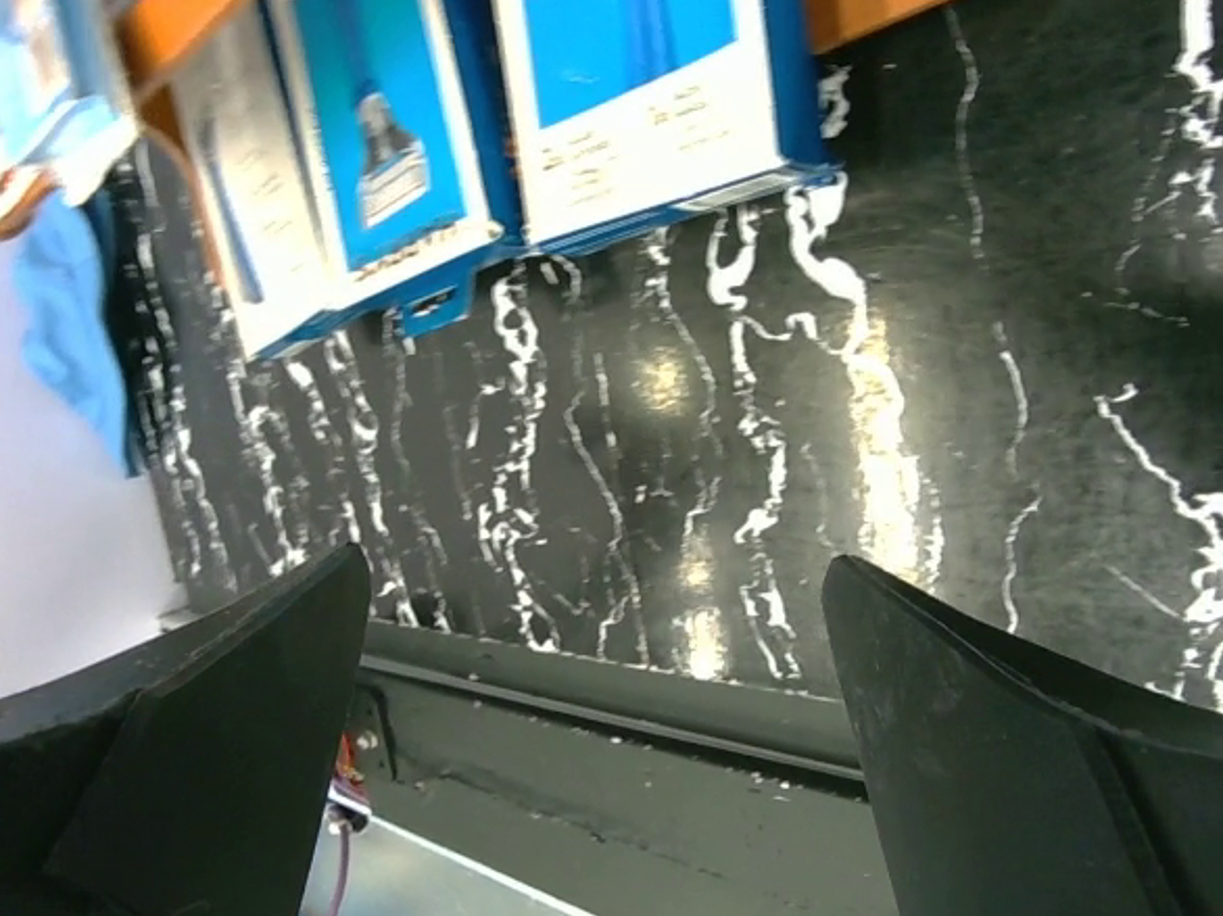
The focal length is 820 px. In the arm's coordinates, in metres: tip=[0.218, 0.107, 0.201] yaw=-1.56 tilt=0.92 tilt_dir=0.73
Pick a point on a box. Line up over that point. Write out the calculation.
Box: at (660, 69)
Spot straight below the gripper: (943, 422)
Error right in the picture ≈ -0.076 m
Error up in the picture ≈ 0.116 m
Picture right, in the arm's axes = (cos(yaw), sin(yaw)) = (cos(-1.56), sin(-1.56)) = (0.011, -1.000)
Picture up, in the arm's axes = (-sin(yaw), cos(yaw)) = (1.000, 0.011)
Move = error right × picture right + error up × picture up = -0.076 × (0.011, -1.000) + 0.116 × (1.000, 0.011) = (0.115, 0.077) m
Goal = tip + move = (0.218, 0.107) + (0.115, 0.077) = (0.333, 0.184) m
Distance to move = √(0.115² + 0.077²) = 0.138 m
Lined up before the move (within 0.02 m)? 0.138 ≥ 0.02, so no
